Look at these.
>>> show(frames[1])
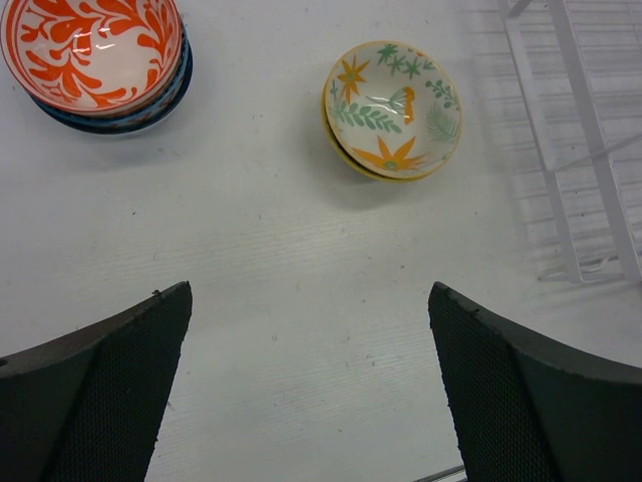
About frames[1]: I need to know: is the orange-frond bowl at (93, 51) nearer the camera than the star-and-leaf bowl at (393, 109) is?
yep

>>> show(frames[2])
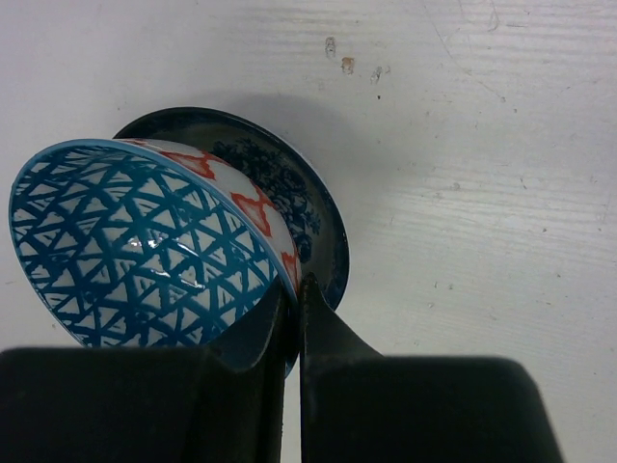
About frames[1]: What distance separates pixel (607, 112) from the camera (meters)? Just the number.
0.464

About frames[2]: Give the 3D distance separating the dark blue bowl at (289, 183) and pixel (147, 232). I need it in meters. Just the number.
0.072

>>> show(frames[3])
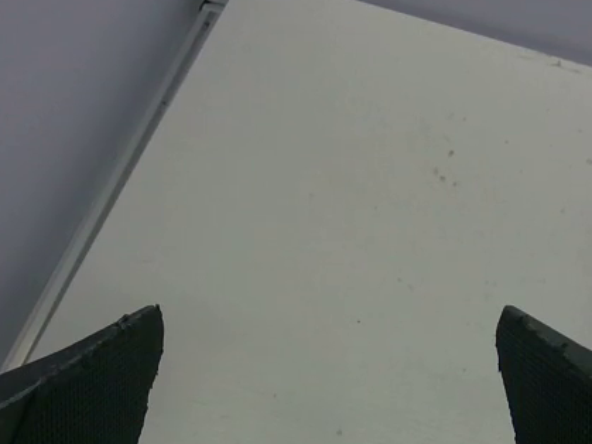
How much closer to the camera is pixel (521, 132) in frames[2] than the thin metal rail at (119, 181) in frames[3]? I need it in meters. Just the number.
0.427

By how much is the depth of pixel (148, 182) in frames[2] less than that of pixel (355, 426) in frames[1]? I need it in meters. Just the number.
0.176

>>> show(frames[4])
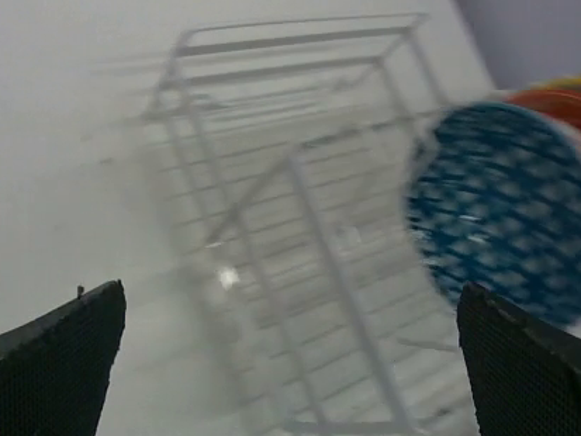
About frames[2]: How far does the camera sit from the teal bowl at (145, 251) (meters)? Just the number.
0.179

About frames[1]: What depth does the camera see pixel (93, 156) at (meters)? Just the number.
0.326

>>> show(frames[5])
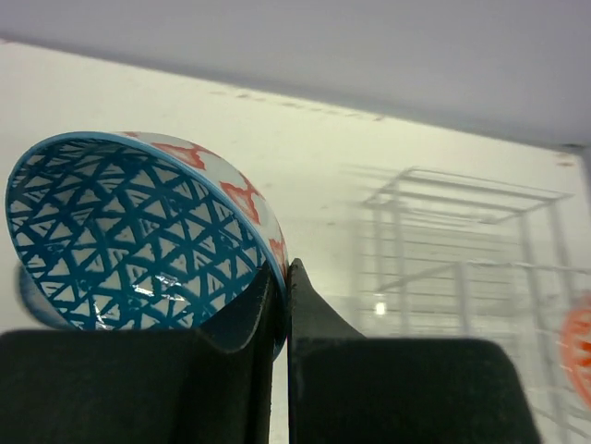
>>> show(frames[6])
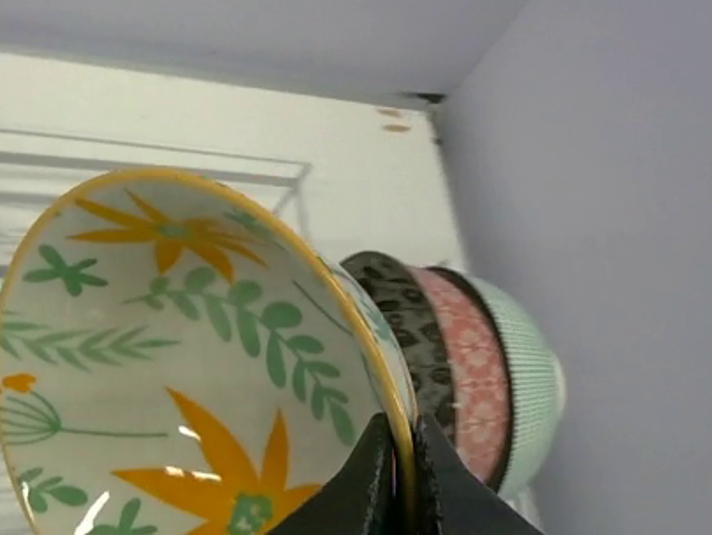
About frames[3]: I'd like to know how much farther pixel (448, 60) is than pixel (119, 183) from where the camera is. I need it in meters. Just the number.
0.090

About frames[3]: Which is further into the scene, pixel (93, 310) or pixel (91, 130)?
pixel (91, 130)

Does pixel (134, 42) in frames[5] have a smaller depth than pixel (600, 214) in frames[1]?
nope

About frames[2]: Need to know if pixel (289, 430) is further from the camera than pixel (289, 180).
yep

